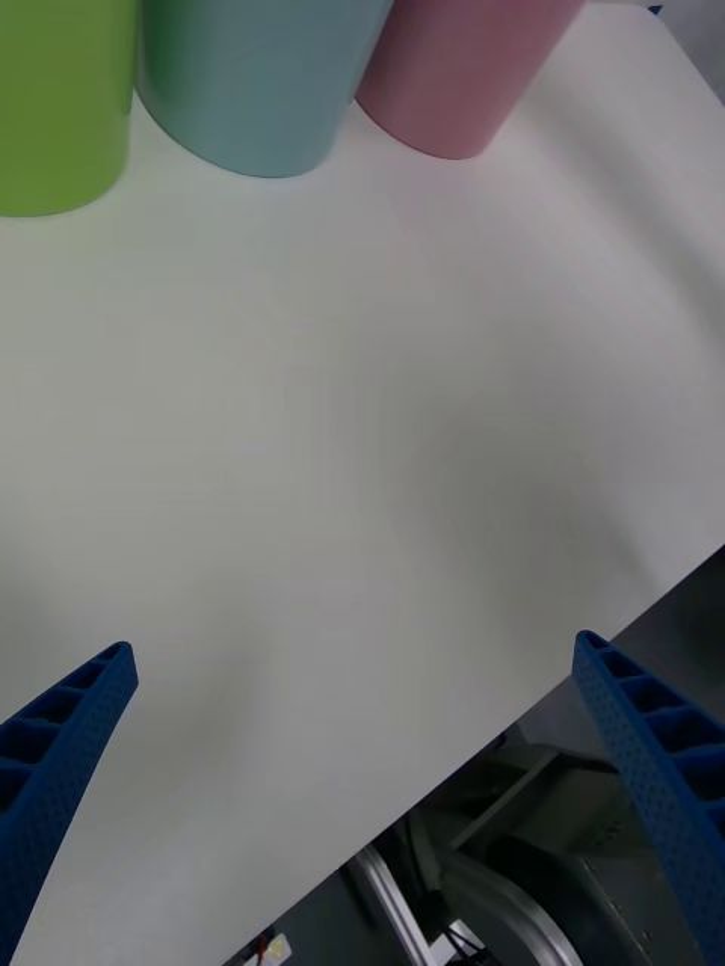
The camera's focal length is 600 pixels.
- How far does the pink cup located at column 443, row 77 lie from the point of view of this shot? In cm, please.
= 44.5
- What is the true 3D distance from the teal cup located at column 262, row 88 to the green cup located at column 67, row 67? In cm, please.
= 12.2
